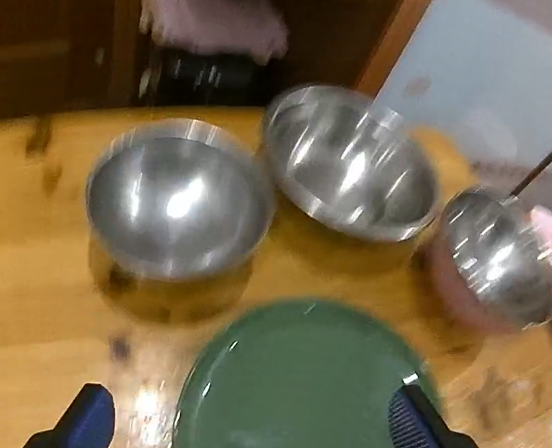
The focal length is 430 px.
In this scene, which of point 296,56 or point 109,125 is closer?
point 109,125

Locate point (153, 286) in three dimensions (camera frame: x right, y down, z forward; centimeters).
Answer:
(-7.8, 3.9, 26.2)

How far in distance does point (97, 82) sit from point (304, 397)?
129.7 cm

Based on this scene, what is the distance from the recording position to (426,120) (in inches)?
32.79

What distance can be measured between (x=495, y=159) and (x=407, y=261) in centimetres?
88.0

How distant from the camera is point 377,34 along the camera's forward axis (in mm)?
610

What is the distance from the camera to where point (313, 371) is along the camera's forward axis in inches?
9.72

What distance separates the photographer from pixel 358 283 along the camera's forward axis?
0.311 meters

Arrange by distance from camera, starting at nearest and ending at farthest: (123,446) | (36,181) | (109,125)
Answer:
(123,446) → (36,181) → (109,125)

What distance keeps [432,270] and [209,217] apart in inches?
6.66

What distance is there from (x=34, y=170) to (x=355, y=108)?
0.268 meters

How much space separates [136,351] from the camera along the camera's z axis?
0.772 ft

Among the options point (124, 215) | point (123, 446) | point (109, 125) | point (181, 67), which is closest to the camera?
point (123, 446)

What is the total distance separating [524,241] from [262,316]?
0.760 feet

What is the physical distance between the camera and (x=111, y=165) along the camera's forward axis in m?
0.240

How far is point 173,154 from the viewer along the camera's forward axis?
0.262 metres

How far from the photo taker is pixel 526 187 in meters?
1.232

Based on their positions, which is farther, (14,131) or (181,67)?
(181,67)

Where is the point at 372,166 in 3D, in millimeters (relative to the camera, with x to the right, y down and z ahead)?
(83, -50, 356)

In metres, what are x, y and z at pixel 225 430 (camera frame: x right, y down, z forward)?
(-0.027, 0.113, 0.212)

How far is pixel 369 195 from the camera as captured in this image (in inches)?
13.85

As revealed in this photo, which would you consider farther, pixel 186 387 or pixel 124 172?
pixel 124 172

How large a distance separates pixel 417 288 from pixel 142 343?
0.214 meters
